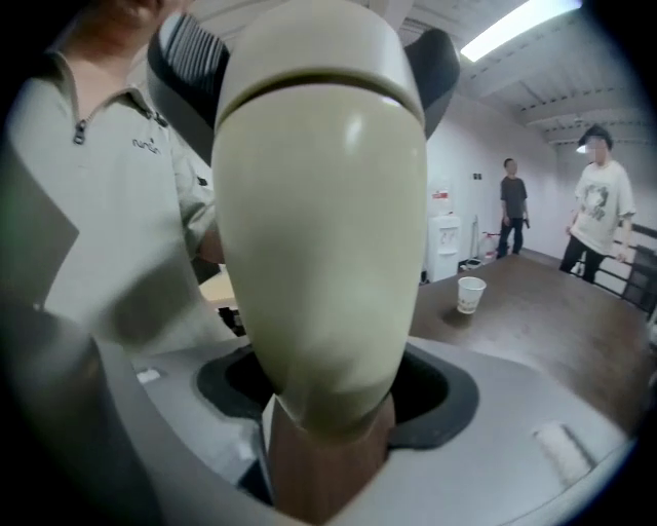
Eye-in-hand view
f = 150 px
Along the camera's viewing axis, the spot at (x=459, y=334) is 11.5 in out.
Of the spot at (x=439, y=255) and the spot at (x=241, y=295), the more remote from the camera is the spot at (x=439, y=255).
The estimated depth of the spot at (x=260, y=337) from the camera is 2.4 in.
